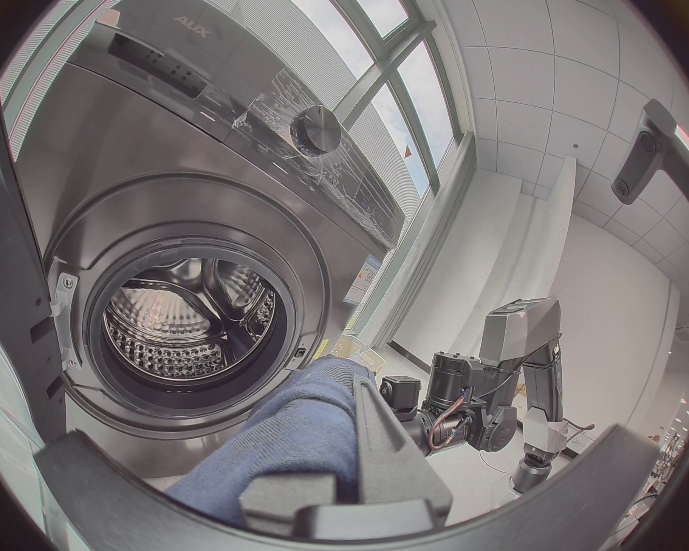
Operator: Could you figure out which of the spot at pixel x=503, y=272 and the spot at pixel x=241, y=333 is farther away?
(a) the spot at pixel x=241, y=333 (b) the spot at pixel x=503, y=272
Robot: b
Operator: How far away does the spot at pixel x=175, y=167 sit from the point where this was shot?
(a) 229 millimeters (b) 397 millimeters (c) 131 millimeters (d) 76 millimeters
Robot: c
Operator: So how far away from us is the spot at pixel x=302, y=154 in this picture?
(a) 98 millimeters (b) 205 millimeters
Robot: b
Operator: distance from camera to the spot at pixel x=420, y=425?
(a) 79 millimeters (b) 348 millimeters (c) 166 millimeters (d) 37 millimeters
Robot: c
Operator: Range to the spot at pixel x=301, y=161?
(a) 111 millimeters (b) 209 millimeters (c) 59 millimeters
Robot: b
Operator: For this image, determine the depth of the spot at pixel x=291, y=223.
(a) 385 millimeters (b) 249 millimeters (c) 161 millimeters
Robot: b
